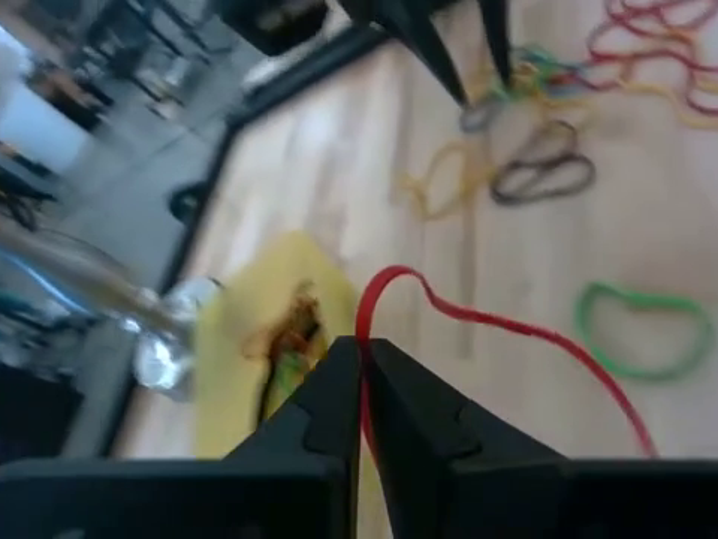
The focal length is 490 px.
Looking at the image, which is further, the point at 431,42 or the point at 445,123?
the point at 445,123

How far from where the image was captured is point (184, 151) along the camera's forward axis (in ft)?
11.509

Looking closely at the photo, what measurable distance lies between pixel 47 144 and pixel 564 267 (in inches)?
217.60

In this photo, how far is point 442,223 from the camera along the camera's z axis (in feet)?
1.269

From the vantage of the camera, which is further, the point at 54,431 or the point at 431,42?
the point at 54,431

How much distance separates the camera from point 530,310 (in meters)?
0.304

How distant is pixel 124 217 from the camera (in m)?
3.560

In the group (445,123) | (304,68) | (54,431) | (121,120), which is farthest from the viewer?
(121,120)

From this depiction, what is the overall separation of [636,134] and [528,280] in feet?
0.389

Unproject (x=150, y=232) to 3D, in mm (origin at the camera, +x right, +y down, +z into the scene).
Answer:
(-1380, -242, 3094)

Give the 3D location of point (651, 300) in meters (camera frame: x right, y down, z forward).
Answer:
(0.153, 0.016, 0.265)

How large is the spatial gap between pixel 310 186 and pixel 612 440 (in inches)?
15.32

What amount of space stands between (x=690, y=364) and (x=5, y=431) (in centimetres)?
284.2

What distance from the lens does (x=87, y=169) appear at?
16.490ft

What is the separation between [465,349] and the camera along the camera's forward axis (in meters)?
0.316

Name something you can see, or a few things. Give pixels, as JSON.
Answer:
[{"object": "red rubber band", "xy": [494, 337]}]

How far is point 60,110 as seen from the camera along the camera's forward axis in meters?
4.568

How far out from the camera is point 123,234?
338.7 centimetres
